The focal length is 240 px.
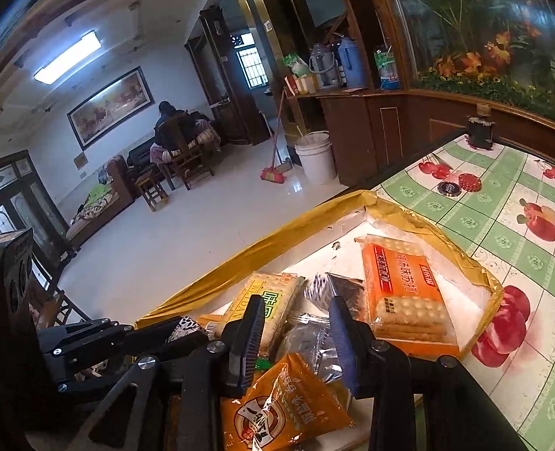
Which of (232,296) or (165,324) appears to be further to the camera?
(232,296)

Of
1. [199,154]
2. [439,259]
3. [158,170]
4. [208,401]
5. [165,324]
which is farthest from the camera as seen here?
[158,170]

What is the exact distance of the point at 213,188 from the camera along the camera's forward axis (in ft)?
8.90

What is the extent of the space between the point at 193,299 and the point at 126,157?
499.2cm

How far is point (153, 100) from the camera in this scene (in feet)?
12.50

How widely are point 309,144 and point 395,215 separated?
1714 millimetres

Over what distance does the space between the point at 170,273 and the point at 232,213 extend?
2.469 ft

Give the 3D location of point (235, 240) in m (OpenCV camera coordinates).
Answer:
(-0.308, 0.106, 1.714)

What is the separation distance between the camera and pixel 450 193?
0.839 feet

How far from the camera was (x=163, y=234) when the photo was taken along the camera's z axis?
2237 mm

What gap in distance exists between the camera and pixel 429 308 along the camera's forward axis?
123 millimetres

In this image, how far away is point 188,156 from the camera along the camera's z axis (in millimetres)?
2911

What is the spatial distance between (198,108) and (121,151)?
5.935 ft

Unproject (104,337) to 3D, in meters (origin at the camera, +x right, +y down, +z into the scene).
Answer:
(-0.121, 0.073, 0.116)

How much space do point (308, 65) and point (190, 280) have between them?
6.059 ft

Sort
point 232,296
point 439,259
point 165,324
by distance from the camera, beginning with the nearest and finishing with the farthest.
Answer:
point 165,324 < point 439,259 < point 232,296

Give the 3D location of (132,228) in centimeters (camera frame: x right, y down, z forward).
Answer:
(-199.3, 0.7, 279.0)

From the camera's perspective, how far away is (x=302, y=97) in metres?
1.64

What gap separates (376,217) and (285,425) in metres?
0.21

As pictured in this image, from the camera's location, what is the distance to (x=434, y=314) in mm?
119

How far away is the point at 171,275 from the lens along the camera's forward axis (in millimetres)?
1660

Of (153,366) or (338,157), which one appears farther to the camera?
(338,157)

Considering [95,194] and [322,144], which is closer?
[322,144]
